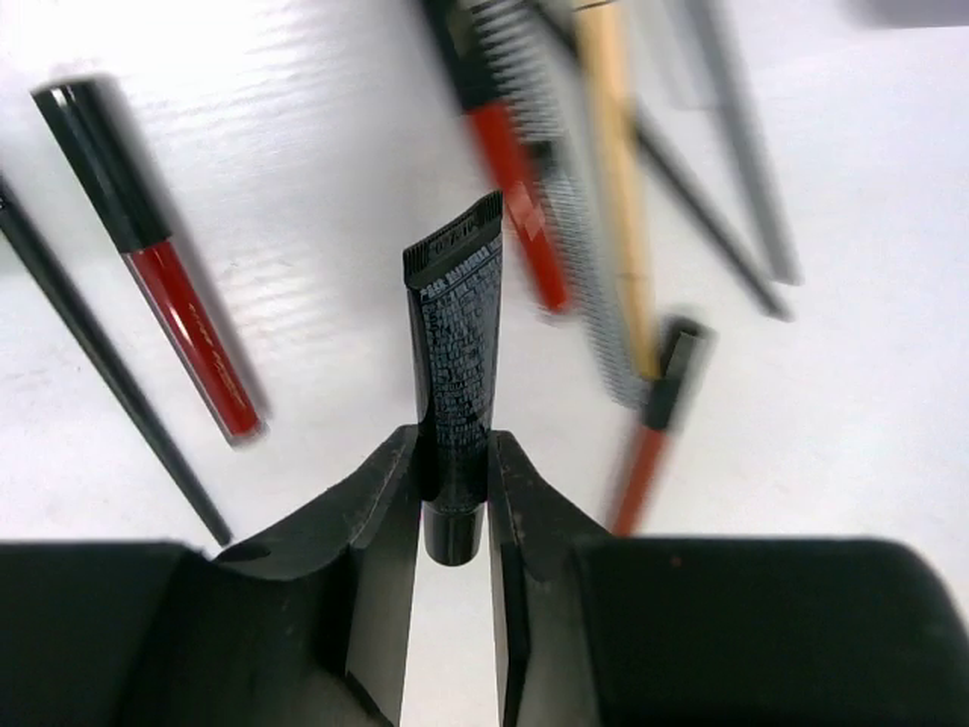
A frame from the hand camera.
The true width of the black tube at (451, 268) is 1.6 centimeters.
From the viewpoint of this photo, the black tube at (451, 268) is 10.2 centimeters away.
The camera sees the red gloss tube at (71, 106) at a depth of 13.3 centimeters.
The actual distance between the black tube at (451, 268) and the red gloss tube at (71, 106) is close to 10.3 centimeters.
